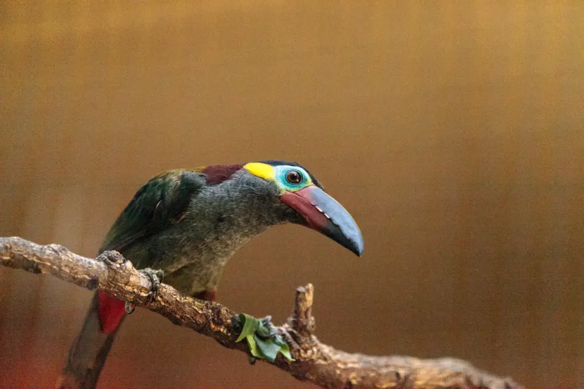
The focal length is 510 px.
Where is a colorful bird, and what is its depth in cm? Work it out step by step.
Location: (200, 238)
Endpoints: (57, 385), (308, 172)
Span in the image = sqrt((308 - 57)^2 + (385 - 172)^2) = 329 px
Real span ≈ 26.0 cm
Depth = focal length * real span / span in the image = 510 * 26.0 / 329 = 40.3 cm
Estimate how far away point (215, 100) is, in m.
0.435
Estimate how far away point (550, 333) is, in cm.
41.6
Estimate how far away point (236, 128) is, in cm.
43.8
